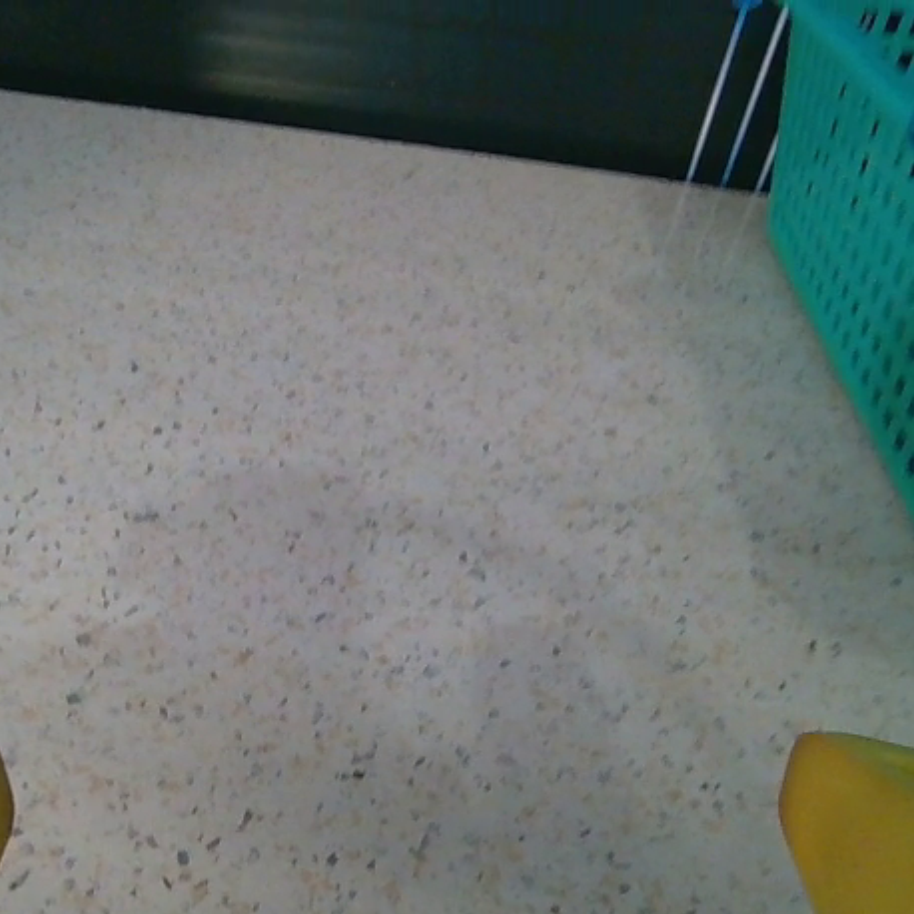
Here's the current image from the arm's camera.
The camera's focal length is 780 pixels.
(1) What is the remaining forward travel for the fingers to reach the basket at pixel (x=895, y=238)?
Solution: 17.9 centimetres
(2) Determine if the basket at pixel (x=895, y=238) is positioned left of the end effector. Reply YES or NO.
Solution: NO
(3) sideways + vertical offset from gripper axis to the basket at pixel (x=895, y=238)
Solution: right: 15.5 centimetres / up: 3.6 centimetres
